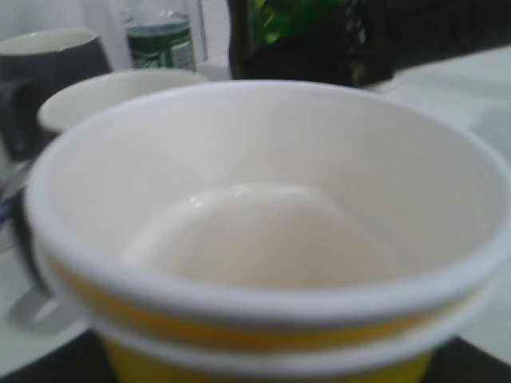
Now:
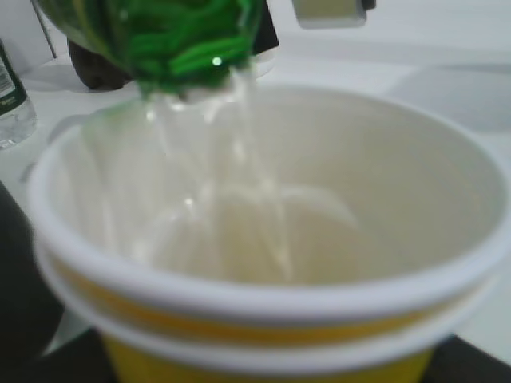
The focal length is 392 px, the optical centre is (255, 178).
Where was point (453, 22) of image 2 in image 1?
out of view
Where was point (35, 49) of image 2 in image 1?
[195, 50]
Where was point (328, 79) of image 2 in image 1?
[451, 100]
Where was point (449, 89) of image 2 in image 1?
out of view
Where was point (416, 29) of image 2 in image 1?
out of view
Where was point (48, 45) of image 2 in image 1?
[204, 48]
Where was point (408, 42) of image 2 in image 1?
out of view
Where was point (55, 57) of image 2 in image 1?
[206, 59]
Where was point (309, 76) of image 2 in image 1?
[432, 96]
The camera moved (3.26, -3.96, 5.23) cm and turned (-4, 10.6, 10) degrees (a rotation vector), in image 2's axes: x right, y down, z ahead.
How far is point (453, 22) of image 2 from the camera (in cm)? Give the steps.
Same point in image 1: out of view, so can't triangulate
Estimated depth ≈ 41.1 cm
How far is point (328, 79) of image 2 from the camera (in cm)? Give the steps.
Same point in image 1: (451, 100)
Lens distortion: small
Corrected for the turn = (451, 100) rotated by (4, -10.6, -10) degrees = (353, 52)
Parallax in y = 52 − 79 = -27 px
Pixels from centre = 52 − 178 = -126 px
Depth = (focal length × move down − pixels from centre × move ahead) ÷ parallax = (392 × (-3.96) − (-126) × 5.23) ÷ (-27) = (-1552.32 − (-658.98)) ÷ (-27) = -893.34 ÷ (-27) = 33.1 cm
